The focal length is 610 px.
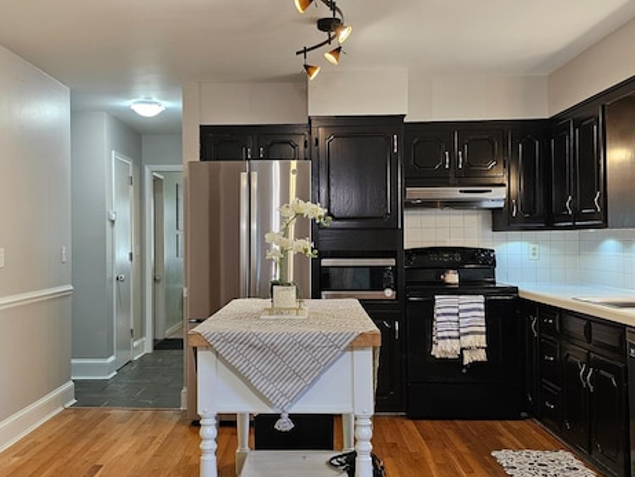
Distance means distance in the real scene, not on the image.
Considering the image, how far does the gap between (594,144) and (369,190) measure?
1.47m

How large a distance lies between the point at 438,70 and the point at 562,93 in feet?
2.89

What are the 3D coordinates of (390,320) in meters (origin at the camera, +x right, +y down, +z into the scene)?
(0.51, 0.57, 4.33)

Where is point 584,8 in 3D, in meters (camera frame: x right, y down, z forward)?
(1.42, -1.22, 3.35)

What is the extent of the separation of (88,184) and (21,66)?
1.73 metres

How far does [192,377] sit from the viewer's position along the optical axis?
425 centimetres

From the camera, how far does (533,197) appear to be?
4682 millimetres

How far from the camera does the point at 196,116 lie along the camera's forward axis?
181 inches

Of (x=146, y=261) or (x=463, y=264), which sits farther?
(x=146, y=261)

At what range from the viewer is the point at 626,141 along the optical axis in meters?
3.90

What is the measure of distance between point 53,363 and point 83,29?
2416 millimetres

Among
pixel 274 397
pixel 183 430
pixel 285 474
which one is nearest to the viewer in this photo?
pixel 274 397

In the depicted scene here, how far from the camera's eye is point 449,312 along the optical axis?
427cm

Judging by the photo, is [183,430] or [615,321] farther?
[183,430]

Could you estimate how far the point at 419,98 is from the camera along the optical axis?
15.4 feet

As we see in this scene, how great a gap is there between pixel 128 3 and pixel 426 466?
2934 mm

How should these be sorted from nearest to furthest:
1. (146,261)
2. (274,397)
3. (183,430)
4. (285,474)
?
(274,397)
(285,474)
(183,430)
(146,261)

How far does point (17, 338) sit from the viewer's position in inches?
151

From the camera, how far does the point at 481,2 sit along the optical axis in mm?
3191

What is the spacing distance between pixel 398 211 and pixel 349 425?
1.79 meters

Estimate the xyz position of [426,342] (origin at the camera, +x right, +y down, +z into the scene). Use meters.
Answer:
(0.76, 0.73, 4.35)

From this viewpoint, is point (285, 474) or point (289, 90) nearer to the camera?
point (285, 474)

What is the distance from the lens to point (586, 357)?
3.40 m
